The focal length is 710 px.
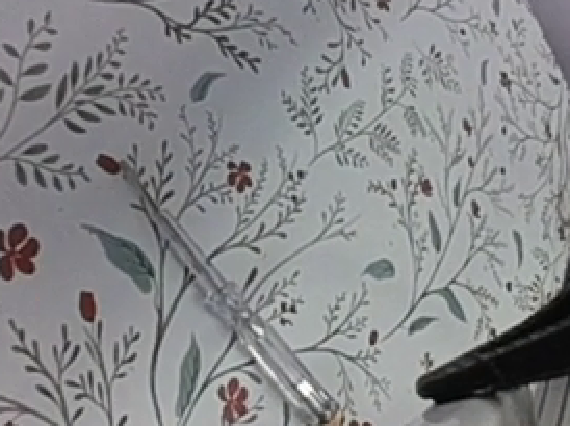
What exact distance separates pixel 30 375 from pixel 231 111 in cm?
13.8

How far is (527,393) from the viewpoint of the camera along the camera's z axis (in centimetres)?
15.7

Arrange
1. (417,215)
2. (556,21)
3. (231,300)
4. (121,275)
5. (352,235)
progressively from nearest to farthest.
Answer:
(121,275)
(231,300)
(352,235)
(417,215)
(556,21)

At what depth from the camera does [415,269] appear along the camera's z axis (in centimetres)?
36.1

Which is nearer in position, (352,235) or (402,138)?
(352,235)

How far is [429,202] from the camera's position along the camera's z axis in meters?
0.388

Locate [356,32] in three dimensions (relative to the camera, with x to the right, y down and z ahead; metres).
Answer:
(0.037, -0.098, 0.375)

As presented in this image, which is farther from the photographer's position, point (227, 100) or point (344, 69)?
point (344, 69)

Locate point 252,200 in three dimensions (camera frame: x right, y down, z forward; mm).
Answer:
(-13, -5, 286)

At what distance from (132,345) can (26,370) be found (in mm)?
40

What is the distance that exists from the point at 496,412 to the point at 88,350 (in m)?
0.136

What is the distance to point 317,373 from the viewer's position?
0.288 metres

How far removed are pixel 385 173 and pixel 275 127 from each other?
0.267 feet

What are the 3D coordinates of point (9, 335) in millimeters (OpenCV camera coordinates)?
(-82, 34, 197)

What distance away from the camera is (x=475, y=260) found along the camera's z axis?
412mm

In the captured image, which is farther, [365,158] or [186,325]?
[365,158]

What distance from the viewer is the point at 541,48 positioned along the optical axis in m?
0.614

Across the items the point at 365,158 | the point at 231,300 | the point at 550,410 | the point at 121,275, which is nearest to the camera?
the point at 121,275

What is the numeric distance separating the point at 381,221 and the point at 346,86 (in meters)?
0.071

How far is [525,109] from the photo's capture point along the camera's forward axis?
0.535m

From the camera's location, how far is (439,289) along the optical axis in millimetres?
376

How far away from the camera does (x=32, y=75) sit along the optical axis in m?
0.223

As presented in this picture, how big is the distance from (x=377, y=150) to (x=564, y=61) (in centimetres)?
42.5
